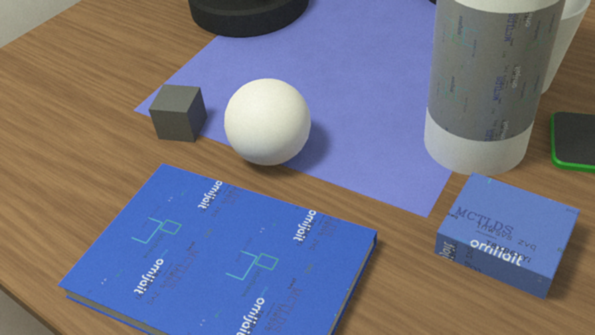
The spot at pixel 307,274 sits 0.423 m from the camera.
Relative to the camera, the ball @ 267,121 sits at a depth of 0.475 m.
The cube @ 178,113 is farther from the camera than the book @ 220,262 by 0.096 m.
By my estimate, the box @ 507,233 is 0.422 m from the camera.
